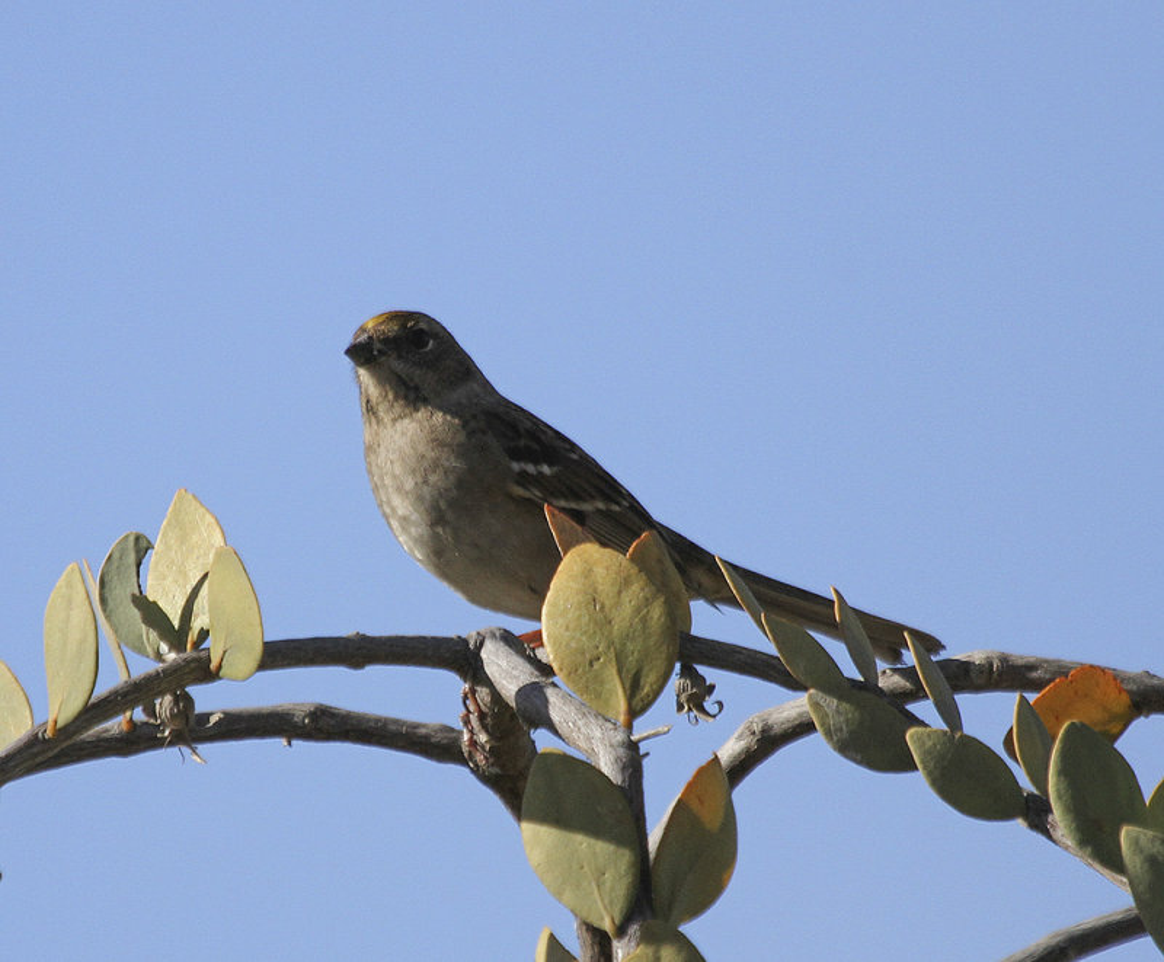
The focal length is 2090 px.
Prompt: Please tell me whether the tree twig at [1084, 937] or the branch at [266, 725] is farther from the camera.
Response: branch

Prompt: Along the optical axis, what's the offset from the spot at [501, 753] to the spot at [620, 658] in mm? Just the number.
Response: -139

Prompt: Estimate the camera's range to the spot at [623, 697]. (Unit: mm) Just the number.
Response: 426

